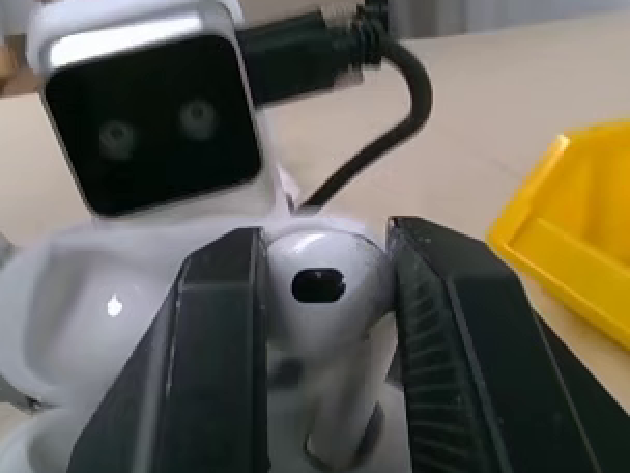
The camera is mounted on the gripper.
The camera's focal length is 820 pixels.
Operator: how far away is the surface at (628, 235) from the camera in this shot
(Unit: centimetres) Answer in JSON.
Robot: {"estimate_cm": 42.0}
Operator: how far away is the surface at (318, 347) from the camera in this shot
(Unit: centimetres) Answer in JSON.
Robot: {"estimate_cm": 9.7}
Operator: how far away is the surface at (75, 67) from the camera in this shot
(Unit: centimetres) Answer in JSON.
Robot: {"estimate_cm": 15.5}
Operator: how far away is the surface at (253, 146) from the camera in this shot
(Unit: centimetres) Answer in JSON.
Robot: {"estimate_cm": 17.5}
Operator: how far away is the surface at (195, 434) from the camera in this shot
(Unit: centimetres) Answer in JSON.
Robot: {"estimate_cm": 6.3}
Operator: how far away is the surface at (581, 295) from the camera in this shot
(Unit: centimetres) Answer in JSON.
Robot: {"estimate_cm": 35.6}
